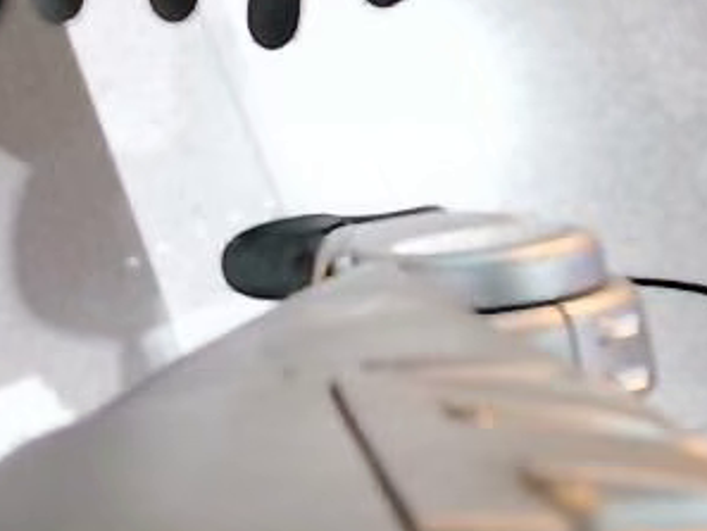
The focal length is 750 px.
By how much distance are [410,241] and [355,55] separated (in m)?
0.388

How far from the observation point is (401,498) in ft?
0.334

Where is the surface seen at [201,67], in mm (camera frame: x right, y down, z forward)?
(-131, -174, 641)

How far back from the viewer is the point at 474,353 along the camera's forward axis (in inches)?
6.35

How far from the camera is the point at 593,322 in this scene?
0.257m

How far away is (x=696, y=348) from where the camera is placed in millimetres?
622

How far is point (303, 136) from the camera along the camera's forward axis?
63.4 cm

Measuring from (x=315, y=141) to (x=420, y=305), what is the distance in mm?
456

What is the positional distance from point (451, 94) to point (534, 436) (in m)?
0.532

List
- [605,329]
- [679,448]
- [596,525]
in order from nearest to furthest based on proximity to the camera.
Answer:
[596,525], [679,448], [605,329]

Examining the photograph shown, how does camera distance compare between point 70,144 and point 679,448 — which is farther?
point 70,144

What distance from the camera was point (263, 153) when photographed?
2.085 ft

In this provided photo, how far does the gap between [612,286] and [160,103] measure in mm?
472

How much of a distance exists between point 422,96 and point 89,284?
1.071ft

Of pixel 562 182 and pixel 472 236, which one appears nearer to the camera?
pixel 472 236

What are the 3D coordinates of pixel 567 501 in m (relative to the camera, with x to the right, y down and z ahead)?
(0.026, 0.030, 0.110)

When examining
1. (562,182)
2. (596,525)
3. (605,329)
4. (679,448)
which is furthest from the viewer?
(562,182)

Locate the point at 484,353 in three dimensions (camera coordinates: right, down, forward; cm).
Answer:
(2.5, 1.7, 16.3)

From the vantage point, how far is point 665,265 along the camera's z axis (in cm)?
62.2

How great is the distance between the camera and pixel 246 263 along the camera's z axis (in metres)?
0.592

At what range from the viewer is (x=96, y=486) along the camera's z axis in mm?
96

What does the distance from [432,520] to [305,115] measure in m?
0.561

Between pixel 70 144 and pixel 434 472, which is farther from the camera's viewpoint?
pixel 70 144
